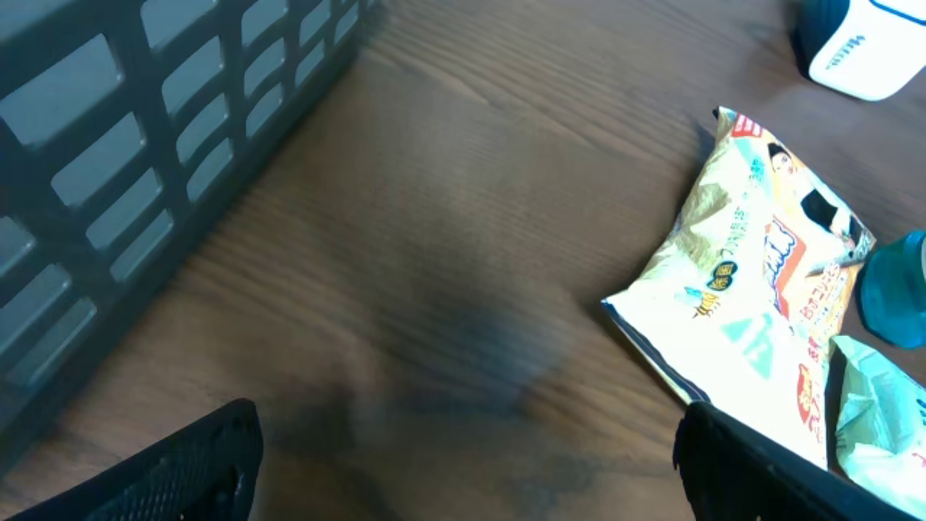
To line the gripper up with the pale blue wipes pack seen at x=880, y=424, it needs to move 8in right.
Horizontally, the blue bottle seen at x=896, y=282 is offset from the gripper to the right.
Compared with the fingertips, the yellow chips bag seen at x=753, y=290 sits off to the side by 5in right.
In the pointing direction, the distance still to close between the jaws and the blue bottle seen at x=896, y=282 is 7in.
For the fingertips to be even with the pale blue wipes pack seen at x=880, y=424, the arm must advance 4in.
